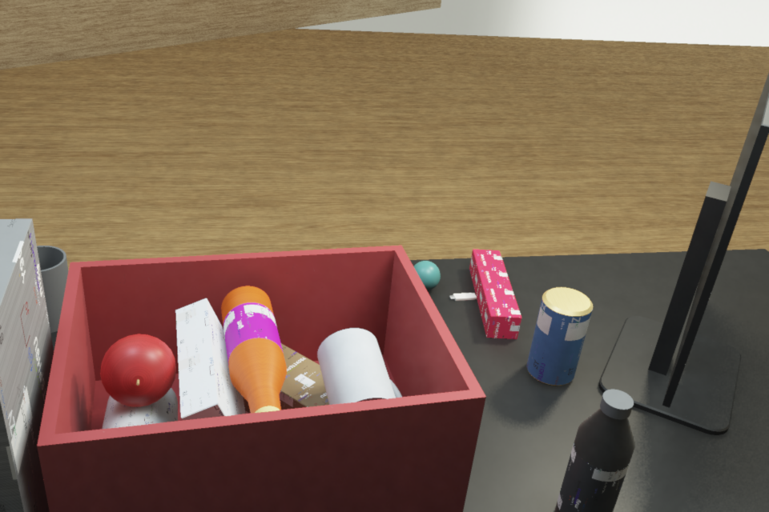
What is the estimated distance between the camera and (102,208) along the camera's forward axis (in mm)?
2625

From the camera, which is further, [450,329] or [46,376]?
[450,329]

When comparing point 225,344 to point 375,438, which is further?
point 225,344

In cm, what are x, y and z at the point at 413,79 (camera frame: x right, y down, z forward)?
(16.6, -100.3, 428.7)

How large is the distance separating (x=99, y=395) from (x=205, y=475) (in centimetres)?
30.3

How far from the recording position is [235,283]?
92.9 cm

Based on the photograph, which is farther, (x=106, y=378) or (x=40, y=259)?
(x=40, y=259)

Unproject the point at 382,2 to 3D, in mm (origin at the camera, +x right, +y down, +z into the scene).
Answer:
(-15, -1872, 5576)

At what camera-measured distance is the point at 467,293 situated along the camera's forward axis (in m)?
1.202

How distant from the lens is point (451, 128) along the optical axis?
364.1 cm

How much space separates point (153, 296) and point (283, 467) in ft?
1.018

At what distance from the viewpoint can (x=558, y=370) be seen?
39.63 inches

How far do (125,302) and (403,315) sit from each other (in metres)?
0.336

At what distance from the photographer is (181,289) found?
0.914 metres

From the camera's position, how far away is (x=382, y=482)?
0.753 m

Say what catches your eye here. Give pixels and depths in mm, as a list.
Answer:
- can (559,336): 981 mm
- bottle (253,348): 793 mm

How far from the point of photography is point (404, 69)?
4454 mm

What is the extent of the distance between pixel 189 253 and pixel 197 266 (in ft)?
5.131
